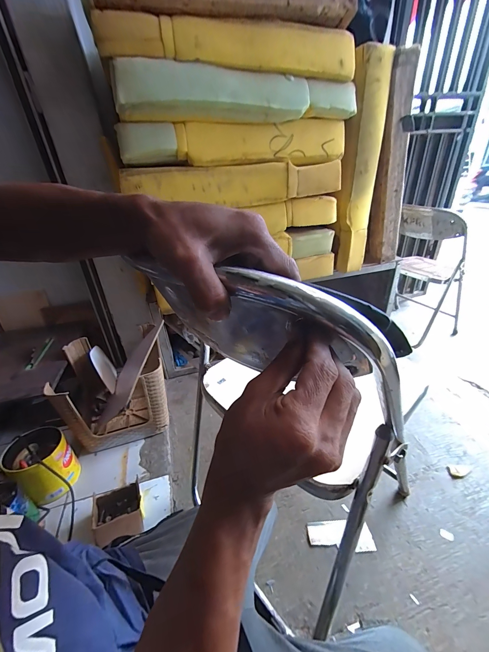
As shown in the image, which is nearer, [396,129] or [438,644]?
[438,644]

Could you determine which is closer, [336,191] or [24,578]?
[24,578]

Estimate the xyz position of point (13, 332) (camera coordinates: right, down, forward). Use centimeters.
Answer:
(-99.2, 2.9, 115.8)

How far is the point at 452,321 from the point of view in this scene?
169.6 centimetres

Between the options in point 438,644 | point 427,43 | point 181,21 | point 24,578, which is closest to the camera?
point 24,578

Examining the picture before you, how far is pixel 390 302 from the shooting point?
1440 millimetres

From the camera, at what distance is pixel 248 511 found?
19.6 cm

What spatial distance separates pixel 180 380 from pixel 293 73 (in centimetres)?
119.6

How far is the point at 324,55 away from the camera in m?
0.819

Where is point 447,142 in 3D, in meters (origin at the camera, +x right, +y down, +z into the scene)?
(1.189, -1.077, 1.580)

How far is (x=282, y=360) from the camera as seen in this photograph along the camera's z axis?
209mm

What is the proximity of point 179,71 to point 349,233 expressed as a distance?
794 millimetres

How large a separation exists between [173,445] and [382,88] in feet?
4.688

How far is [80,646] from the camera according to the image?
24.0cm

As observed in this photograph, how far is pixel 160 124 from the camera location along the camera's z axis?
0.789m

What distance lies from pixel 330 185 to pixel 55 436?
3.991 ft

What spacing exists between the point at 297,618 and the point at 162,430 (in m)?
0.622

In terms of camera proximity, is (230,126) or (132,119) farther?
(230,126)

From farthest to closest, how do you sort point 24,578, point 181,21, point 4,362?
point 4,362 > point 181,21 > point 24,578

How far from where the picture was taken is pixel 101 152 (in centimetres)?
91.7

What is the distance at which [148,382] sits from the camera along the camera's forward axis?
0.831 metres

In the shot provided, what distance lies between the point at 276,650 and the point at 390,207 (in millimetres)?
1345

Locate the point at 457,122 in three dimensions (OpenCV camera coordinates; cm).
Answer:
(121.3, -115.9, 153.7)
